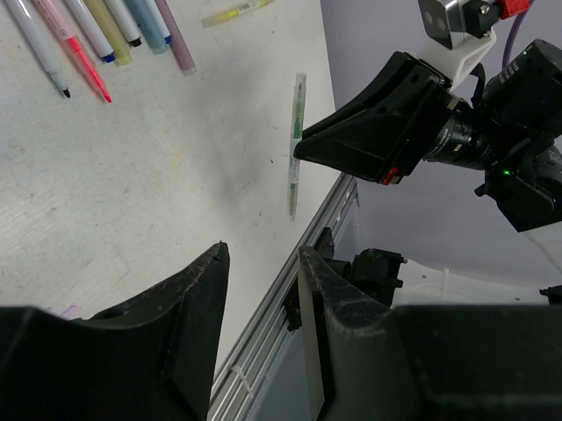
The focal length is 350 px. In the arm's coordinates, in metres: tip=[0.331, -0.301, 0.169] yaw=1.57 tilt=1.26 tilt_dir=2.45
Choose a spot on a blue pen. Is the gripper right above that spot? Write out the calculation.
Blue pen: at (143, 22)
Where the gripper would land: (54, 233)
Gap right in the image ~ 0.064 m
Gap up in the image ~ 0.156 m
Image right, in the arm's axes = (cos(yaw), sin(yaw)) = (cos(1.57), sin(1.57)) = (0.001, 1.000)
Image up, in the arm's axes = (-sin(yaw), cos(yaw)) = (-1.000, 0.001)
Move = gap right * image right + gap up * image up = 0.064 * (0.001, 1.000) + 0.156 * (-1.000, 0.001) = (-0.156, 0.064) m
Target = tip + move = (0.331, -0.301) + (-0.156, 0.064) = (0.175, -0.237) m
Distance to move = sqrt((-0.156)**2 + 0.064**2) = 0.169 m
Lined up (within 0.02 m)? 0.169 >= 0.02, so no
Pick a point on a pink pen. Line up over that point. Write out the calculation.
Pink pen: at (63, 30)
Where the gripper would land: (54, 233)
Gap right in the image ~ 0.003 m
Gap up in the image ~ 0.126 m
Image right, in the arm's axes = (cos(yaw), sin(yaw)) = (cos(1.57), sin(1.57)) = (0.001, 1.000)
Image up, in the arm's axes = (-sin(yaw), cos(yaw)) = (-1.000, 0.001)
Move = gap right * image right + gap up * image up = 0.003 * (0.001, 1.000) + 0.126 * (-1.000, 0.001) = (-0.126, 0.003) m
Target = tip + move = (0.331, -0.301) + (-0.126, 0.003) = (0.205, -0.298) m
Distance to move = sqrt((-0.126)**2 + 0.003**2) = 0.126 m
Lined up already (within 0.02 m)? 0.126 >= 0.02, so no
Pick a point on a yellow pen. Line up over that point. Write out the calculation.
Yellow pen: at (231, 15)
Where the gripper would land: (54, 233)
Gap right in the image ~ 0.186 m
Gap up in the image ~ 0.216 m
Image right, in the arm's axes = (cos(yaw), sin(yaw)) = (cos(1.57), sin(1.57)) = (0.001, 1.000)
Image up, in the arm's axes = (-sin(yaw), cos(yaw)) = (-1.000, 0.001)
Move = gap right * image right + gap up * image up = 0.186 * (0.001, 1.000) + 0.216 * (-1.000, 0.001) = (-0.216, 0.186) m
Target = tip + move = (0.331, -0.301) + (-0.216, 0.186) = (0.115, -0.115) m
Distance to move = sqrt((-0.216)**2 + 0.186**2) = 0.285 m
Lined up already (within 0.02 m)? 0.285 >= 0.02, so no
